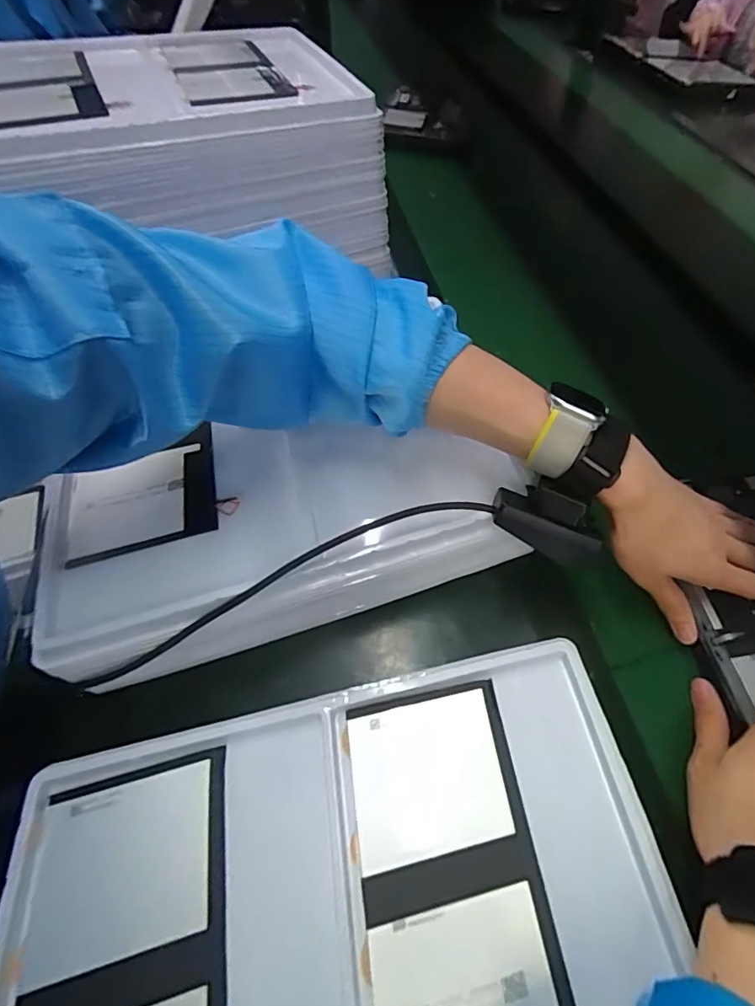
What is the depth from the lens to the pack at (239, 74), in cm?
49.1
